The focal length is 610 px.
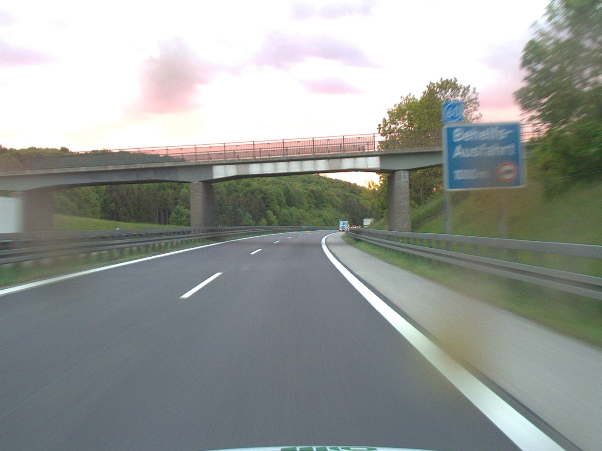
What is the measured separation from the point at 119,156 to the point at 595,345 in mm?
43528

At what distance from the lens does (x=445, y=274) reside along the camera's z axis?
1655 cm

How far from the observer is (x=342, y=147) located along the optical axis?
44.9 meters

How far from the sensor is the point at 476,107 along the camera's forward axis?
206 ft

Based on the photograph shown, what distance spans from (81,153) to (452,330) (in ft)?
142

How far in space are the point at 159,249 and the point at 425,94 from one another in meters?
40.7

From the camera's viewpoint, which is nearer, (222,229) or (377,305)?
(377,305)

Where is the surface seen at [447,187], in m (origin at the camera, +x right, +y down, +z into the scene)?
(4.59, -1.13, 19.13)

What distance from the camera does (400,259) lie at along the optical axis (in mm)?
24773

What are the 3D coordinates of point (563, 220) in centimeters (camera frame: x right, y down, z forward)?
(889, -18, 2062)

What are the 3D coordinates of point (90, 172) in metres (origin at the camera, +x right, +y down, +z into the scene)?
(-16.46, -3.93, 47.38)

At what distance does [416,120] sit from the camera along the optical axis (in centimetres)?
7488

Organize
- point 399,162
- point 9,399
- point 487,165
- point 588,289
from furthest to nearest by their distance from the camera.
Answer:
point 399,162
point 487,165
point 588,289
point 9,399

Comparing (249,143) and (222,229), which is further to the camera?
(222,229)

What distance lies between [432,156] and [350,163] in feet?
19.7

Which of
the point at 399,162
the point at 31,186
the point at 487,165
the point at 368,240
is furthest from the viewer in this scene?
the point at 31,186

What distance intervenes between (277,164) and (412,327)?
122 ft

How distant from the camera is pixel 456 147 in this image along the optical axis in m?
19.2

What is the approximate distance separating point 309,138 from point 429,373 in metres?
39.3

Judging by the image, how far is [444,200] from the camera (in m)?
51.1

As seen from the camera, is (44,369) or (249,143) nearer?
(44,369)

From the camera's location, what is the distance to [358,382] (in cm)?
598

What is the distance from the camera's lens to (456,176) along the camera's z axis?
19199 millimetres
